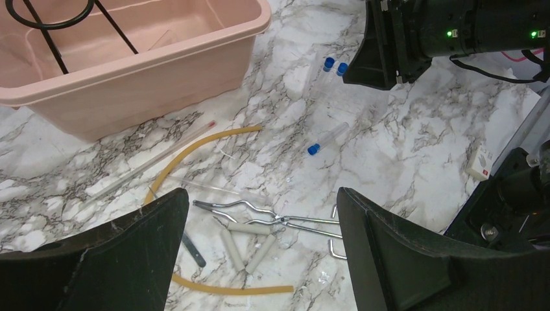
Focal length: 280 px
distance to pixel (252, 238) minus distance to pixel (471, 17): 13 centimeters
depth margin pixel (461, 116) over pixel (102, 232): 43 centimeters
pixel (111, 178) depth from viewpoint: 36 centimeters
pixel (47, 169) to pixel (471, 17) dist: 49 centimeters
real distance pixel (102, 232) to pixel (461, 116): 59 centimeters
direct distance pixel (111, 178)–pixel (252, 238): 20 centimeters
